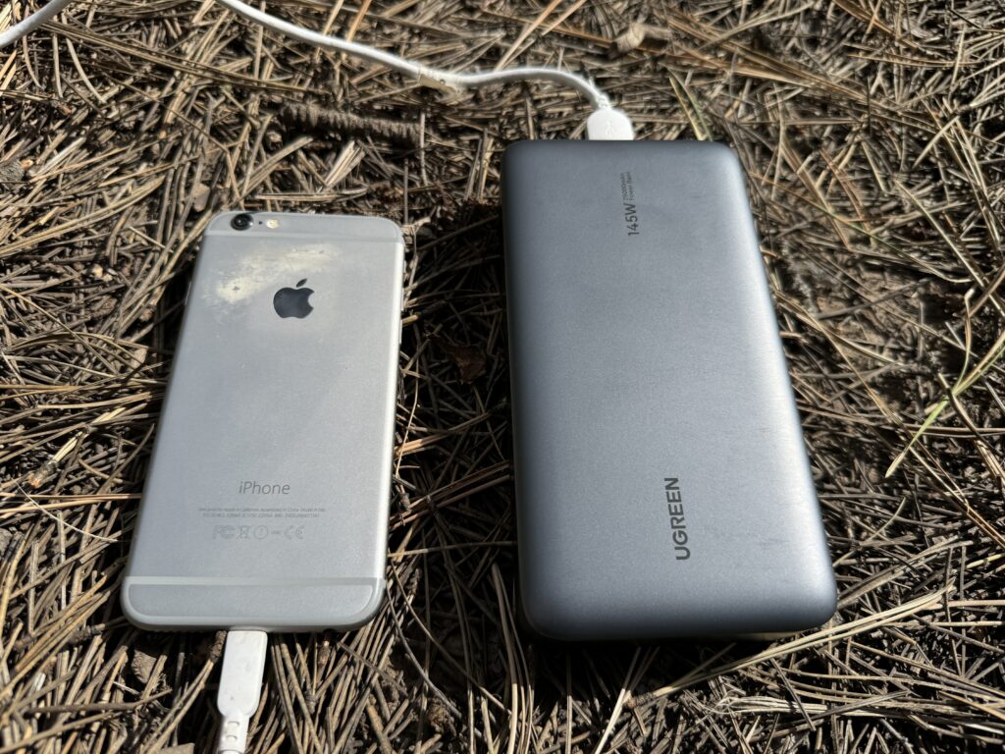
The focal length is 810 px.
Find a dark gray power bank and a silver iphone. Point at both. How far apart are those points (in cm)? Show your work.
Dark gray power bank: at (652, 403), depth ≈ 23.1 cm
Silver iphone: at (276, 432), depth ≈ 23.7 cm
Difference across the image ≈ 11.0 cm
Depth difference = 23.7 - 23.1 = 0.6 cm
Distance = sqrt(difference across the image^2 + depth difference^2) = sqrt(11.0^2 + 0.6^2) = 11.0 cm
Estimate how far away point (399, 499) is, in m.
0.245
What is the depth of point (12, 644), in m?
0.218
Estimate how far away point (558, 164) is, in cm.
26.9
